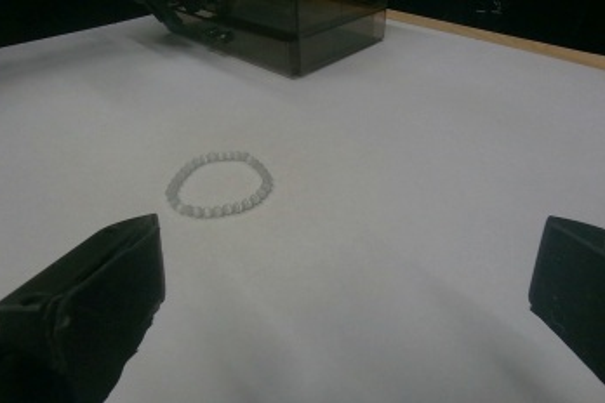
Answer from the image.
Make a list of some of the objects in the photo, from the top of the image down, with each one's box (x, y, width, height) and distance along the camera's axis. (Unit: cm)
1. transparent dark plastic box: [141, 0, 247, 76]; 34.0 cm
2. white beaded bracelet: [165, 151, 108, 68]; 23.2 cm

